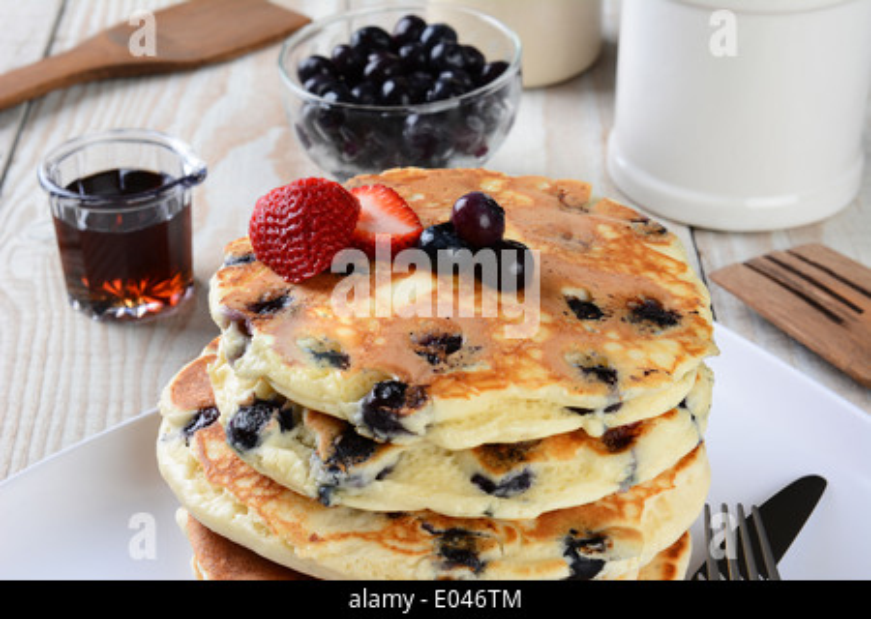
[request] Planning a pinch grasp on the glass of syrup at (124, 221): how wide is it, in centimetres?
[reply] 4 cm
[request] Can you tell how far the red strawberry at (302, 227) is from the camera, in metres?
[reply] 0.44 m
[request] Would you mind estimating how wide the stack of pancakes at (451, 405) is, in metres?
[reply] 0.13 m
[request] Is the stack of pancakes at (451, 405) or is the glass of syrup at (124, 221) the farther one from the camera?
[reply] The glass of syrup
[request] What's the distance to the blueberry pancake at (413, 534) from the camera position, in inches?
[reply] 17 in
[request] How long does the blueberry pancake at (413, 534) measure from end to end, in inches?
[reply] 5 in
